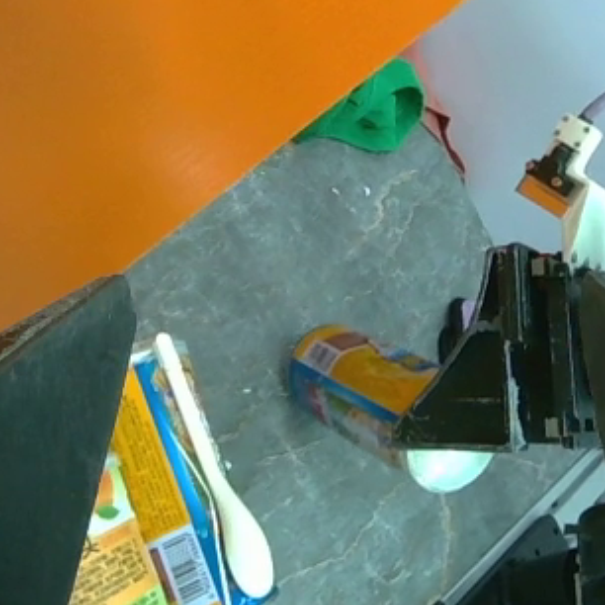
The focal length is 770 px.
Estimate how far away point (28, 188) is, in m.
0.32
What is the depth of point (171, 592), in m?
0.36
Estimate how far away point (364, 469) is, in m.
0.56
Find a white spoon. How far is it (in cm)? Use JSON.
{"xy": [248, 556], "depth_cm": 36.4}
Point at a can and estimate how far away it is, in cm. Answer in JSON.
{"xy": [358, 386], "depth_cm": 47.5}
